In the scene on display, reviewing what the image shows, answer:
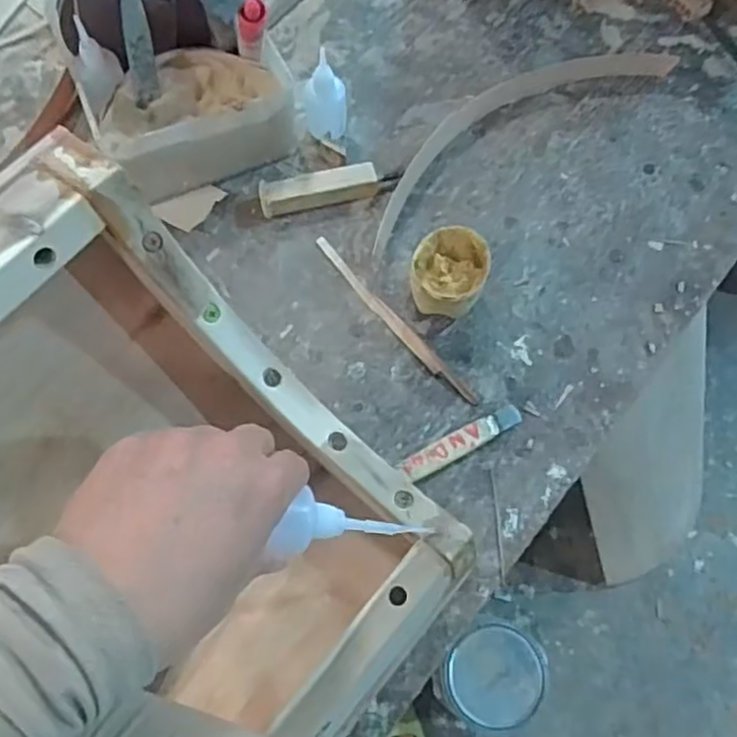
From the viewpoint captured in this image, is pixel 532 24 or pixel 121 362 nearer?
pixel 121 362

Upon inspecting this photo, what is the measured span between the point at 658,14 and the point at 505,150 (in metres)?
0.228

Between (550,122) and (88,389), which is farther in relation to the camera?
(550,122)

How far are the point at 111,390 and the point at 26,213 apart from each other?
109 mm

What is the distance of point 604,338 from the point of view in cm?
53.9

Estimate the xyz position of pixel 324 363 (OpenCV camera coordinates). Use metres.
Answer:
(-0.033, -0.004, 0.525)

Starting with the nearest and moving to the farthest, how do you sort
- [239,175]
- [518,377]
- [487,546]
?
[487,546]
[518,377]
[239,175]

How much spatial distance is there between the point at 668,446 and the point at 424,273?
63.1cm

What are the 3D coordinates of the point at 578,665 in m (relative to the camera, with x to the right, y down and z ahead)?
(0.374, 0.529, 1.228)

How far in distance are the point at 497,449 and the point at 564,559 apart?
869 mm

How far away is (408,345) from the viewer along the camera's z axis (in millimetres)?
530

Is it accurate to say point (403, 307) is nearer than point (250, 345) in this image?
No

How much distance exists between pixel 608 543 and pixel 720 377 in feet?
1.820

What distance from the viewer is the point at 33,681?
190 millimetres

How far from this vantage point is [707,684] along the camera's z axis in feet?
3.978

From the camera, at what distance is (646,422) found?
35.48 inches

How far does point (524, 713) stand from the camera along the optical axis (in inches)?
40.68

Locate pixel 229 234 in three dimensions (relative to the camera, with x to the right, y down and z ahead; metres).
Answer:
(-0.115, -0.111, 0.569)

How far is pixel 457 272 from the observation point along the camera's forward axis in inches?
20.49

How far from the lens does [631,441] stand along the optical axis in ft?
3.028

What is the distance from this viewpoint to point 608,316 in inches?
21.48

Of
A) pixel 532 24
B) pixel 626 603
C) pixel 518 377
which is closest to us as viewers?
pixel 518 377

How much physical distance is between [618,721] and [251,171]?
44.29 inches
